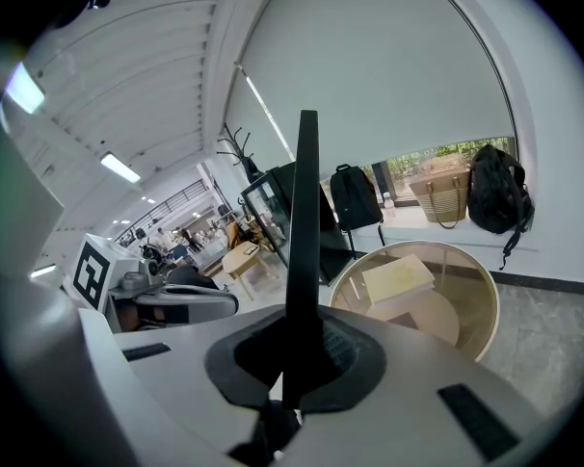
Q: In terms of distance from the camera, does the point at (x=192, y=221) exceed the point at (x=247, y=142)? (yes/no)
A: yes
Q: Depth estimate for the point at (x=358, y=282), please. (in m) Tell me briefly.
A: About 0.60 meters from the camera.
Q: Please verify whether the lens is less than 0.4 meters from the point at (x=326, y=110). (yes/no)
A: no
